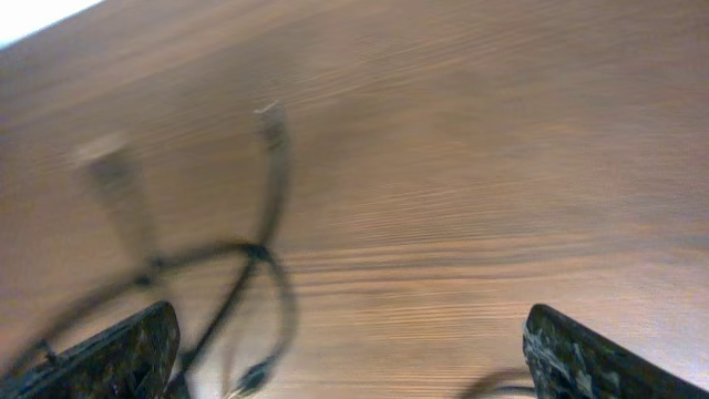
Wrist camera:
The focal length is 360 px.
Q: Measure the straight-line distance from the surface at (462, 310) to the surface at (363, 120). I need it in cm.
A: 17.7 centimetres
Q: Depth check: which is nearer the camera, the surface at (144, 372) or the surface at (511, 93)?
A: the surface at (144, 372)
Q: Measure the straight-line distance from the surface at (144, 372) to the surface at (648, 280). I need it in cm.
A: 28.0 centimetres
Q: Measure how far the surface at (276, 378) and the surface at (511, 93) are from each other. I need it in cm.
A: 30.2 centimetres
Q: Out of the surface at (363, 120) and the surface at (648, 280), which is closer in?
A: the surface at (648, 280)
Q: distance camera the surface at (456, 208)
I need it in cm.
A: 27.8 centimetres
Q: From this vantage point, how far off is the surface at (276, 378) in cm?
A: 30.3 centimetres
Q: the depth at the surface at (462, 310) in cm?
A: 26.3 centimetres
